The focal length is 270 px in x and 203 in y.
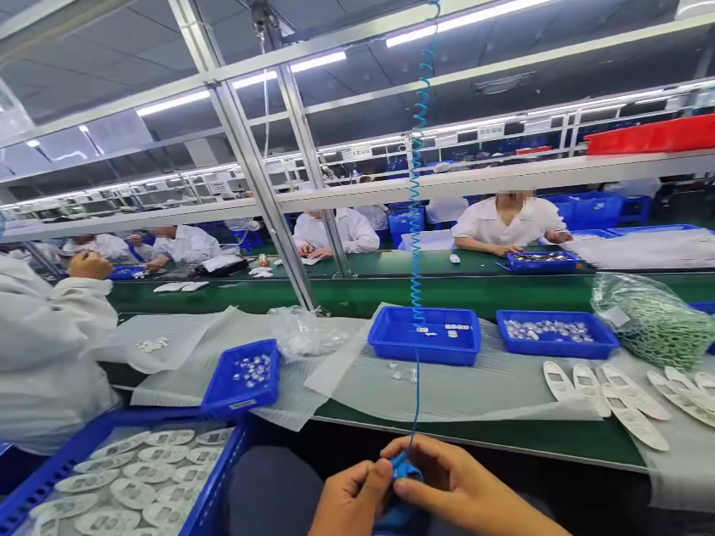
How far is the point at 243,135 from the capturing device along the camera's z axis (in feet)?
1.954

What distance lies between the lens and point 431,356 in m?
0.605

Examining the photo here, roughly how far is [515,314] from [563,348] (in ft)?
0.469

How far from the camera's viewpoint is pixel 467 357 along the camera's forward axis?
0.580 meters

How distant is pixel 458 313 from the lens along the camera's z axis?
688mm

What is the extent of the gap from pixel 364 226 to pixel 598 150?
1.125 m

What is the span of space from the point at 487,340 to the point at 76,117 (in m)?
1.160

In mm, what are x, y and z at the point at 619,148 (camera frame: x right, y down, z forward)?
(566, -344, 556)

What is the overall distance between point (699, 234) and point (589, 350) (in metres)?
1.052

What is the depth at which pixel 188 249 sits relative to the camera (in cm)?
191.8

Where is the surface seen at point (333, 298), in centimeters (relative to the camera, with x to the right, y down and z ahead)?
(-15.7, 26.8, 175.7)

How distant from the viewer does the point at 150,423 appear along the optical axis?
74.0 cm

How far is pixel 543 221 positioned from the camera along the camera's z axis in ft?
4.139

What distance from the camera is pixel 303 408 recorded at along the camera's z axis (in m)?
0.534

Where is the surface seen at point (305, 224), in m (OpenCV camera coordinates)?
(-0.331, -0.376, 1.728)

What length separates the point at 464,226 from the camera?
4.485ft
